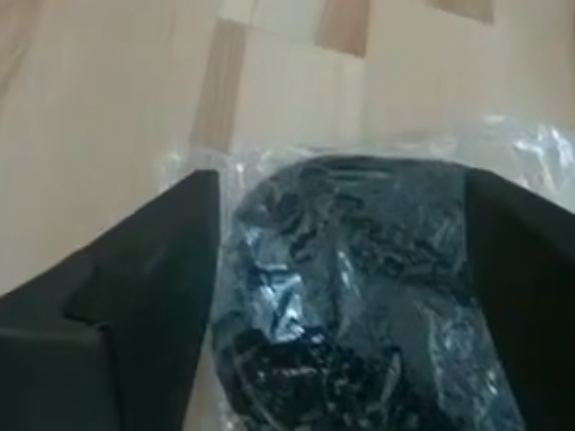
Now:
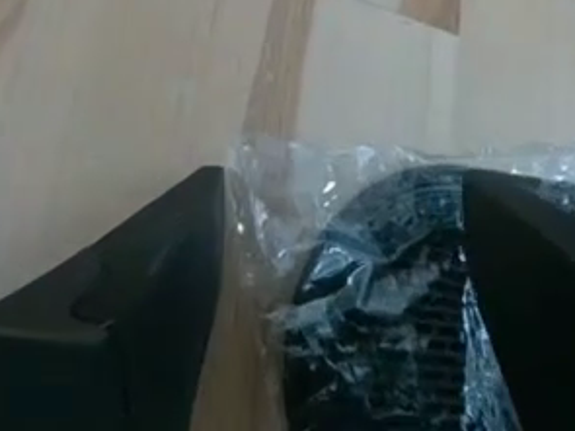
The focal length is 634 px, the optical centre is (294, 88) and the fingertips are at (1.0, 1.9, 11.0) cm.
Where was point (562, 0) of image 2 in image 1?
[455, 23]
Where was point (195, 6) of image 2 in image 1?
[153, 54]
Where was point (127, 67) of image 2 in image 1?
[106, 106]
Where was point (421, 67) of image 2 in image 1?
[334, 84]
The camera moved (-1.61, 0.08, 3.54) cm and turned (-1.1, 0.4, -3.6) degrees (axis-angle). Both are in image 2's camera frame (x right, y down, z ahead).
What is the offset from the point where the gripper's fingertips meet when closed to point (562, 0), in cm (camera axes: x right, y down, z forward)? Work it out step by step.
Same point in image 1: (455, 23)
Lens distortion: small
With the camera's turn undone = (455, 23) rotated by (1.1, -0.4, 3.6) degrees = (455, 21)
Parallax in x = 455 - 562 = -107 px
Pixels from centre = 455 - 294 = 161 px
Depth = (focal length * move right - pixels from centre * move ahead) / parallax = (634 * (-1.61) - 161 * 3.54) / (-107) = (-1020.74 - 569.94) / (-107) = -1590.68 / (-107) = 14.9 cm
Right of the camera = (x - centre x) * depth / focal length = (562 - 294) * 14.9 / 634 = 6.3 cm
Down from the camera = (y - centre y) * depth / focal length = (0 - 88) * 14.9 / 634 = -2.1 cm
Offset = (right, down, depth) - fingertips = (6.3, -2.1, 14.9) - (1.0, 1.9, 11.0) = (5.3, -4.0, 3.9) cm
Is that point where the fingertips would close? no
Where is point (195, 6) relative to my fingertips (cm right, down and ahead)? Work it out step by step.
Same point in image 1: (153, 54)
Lens distortion: small
With the camera's turn undone = (153, 54) rotated by (1.1, -0.4, 3.6) degrees = (151, 33)
Parallax in x = 151 - 195 = -44 px
Pixels from centre = 151 - 294 = -143 px
Depth = (focal length * move right - pixels from centre * move ahead) / parallax = (634 * (-1.61) - (-143) * 3.54) / (-44) = (-1020.74 - (-506.22)) / (-44) = -514.52 / (-44) = 11.7 cm
Right of the camera = (x - centre x) * depth / focal length = (195 - 294) * 11.7 / 634 = -1.8 cm
Down from the camera = (y - centre y) * depth / focal length = (6 - 88) * 11.7 / 634 = -1.5 cm
Offset = (right, down, depth) - fingertips = (-1.8, -1.5, 11.7) - (1.0, 1.9, 11.0) = (-2.8, -3.4, 0.7) cm
Is that point where the fingertips would close? no
